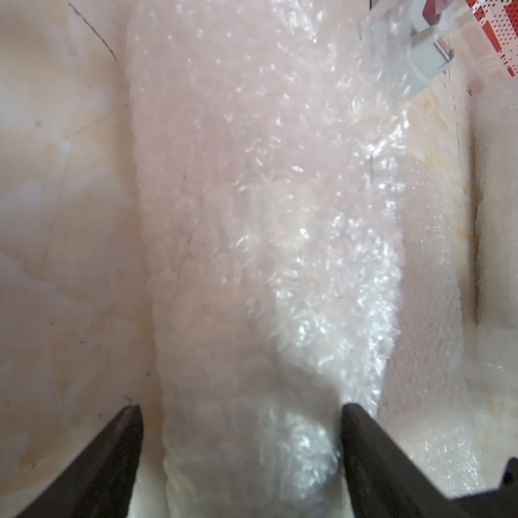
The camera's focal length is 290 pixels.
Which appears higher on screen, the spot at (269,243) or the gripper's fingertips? The spot at (269,243).
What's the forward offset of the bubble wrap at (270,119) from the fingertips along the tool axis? Around 37 millimeters.
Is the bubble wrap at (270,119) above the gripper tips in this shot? Yes.
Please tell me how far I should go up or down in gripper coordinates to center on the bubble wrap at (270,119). 83 millimeters up.
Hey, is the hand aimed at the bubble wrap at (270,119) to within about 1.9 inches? No.
